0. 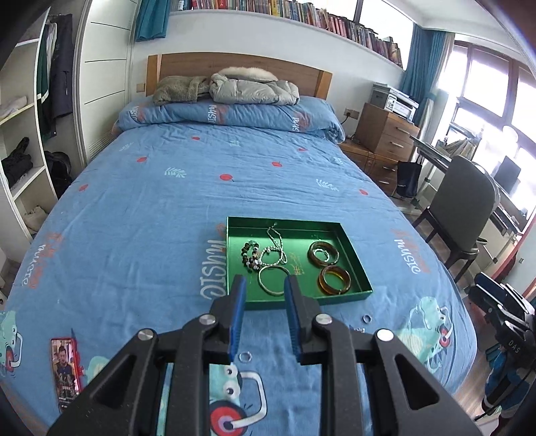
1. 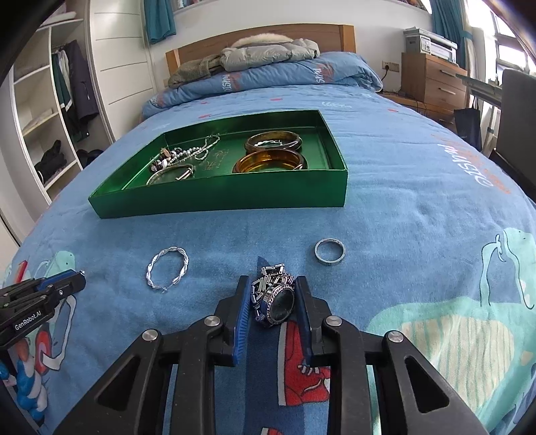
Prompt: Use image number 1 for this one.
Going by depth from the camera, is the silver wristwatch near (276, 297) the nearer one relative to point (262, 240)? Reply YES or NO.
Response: YES

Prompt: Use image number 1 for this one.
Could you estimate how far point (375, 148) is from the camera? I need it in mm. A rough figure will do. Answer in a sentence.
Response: The distance between the camera and point (375, 148) comes out to 251 millimeters.

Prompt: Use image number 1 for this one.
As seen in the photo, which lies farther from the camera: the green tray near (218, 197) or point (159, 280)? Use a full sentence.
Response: As for the green tray near (218, 197) and point (159, 280), the farther away is the green tray near (218, 197).

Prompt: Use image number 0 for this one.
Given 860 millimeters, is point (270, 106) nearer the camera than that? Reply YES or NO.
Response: NO

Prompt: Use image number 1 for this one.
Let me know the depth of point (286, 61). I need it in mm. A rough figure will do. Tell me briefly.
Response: The distance between the lens and point (286, 61) is 923 millimeters.

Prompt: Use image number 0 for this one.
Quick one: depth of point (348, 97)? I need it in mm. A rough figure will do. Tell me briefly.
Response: The depth at point (348, 97) is 1584 millimeters.

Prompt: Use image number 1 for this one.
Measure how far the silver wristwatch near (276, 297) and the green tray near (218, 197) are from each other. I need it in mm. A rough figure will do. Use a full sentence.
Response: distance from the silver wristwatch near (276, 297) to the green tray near (218, 197) is roughly 102 millimeters

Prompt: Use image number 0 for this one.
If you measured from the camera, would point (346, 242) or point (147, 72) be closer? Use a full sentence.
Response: Of the two, point (346, 242) and point (147, 72), the one nearest the camera is point (346, 242).

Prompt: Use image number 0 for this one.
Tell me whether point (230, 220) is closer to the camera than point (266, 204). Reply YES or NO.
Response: YES

